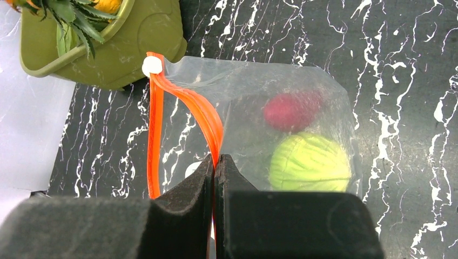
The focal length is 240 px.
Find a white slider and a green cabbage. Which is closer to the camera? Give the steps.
White slider: at (152, 66), depth ≈ 18.2 cm
Green cabbage: at (309, 162), depth ≈ 34.0 cm
Comparison: 18.2 < 34.0
Answer: white slider
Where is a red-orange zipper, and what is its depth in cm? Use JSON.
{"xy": [189, 100], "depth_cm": 15.3}
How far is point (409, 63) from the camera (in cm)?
31.0
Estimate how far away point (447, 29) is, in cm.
29.9
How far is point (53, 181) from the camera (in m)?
0.598
